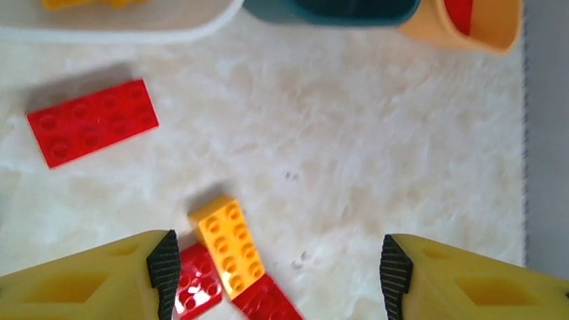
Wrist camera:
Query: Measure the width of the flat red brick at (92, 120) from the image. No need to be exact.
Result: 31 millimeters
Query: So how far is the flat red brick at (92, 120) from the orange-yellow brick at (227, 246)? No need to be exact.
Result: 121 millimeters
